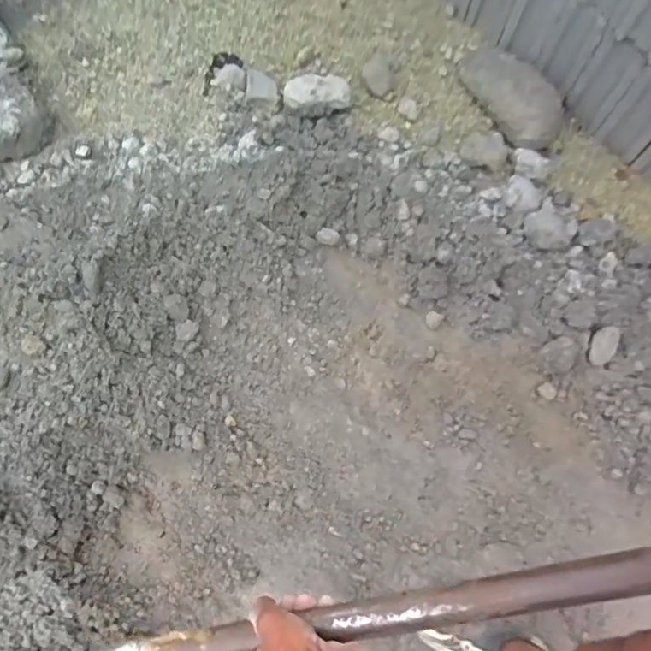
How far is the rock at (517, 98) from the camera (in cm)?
121.3
